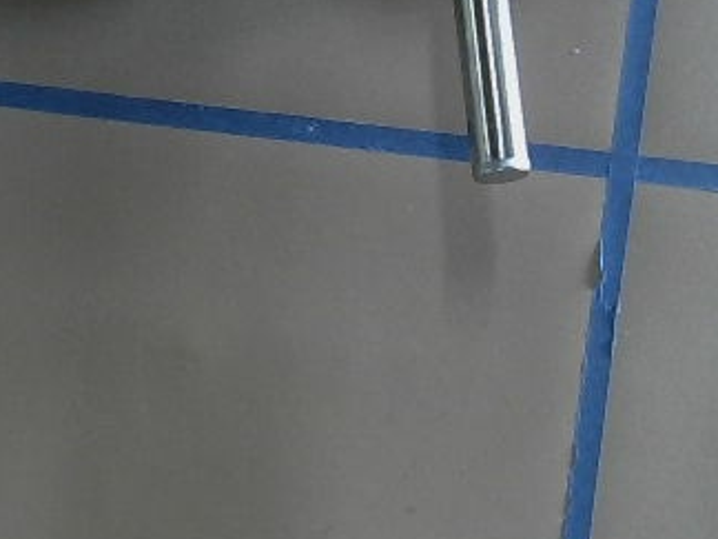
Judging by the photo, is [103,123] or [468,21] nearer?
[468,21]

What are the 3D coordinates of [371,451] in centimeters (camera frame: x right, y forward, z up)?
(0.5, 38.7, -6.9)

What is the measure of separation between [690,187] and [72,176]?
0.23 metres

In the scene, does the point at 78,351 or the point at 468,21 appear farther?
the point at 78,351

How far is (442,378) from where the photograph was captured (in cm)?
38.8

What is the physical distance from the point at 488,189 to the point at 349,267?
0.06m

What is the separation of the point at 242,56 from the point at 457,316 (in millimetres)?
129

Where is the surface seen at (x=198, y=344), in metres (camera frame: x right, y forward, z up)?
(-0.061, 0.389, -0.029)

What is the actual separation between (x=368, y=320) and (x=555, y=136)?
99mm

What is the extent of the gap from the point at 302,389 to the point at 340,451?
27 millimetres

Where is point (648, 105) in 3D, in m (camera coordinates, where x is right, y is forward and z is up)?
(0.109, 0.392, 0.062)

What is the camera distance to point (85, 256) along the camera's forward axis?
390 millimetres

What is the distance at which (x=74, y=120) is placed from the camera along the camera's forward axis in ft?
1.29

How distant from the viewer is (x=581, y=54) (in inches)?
15.46

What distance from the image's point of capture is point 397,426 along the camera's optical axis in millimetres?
387

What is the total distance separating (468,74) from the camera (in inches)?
13.45

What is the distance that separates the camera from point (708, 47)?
0.39 meters

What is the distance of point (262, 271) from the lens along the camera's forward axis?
15.35 inches

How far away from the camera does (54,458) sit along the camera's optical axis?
0.39m

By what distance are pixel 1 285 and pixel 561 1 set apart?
0.24 metres
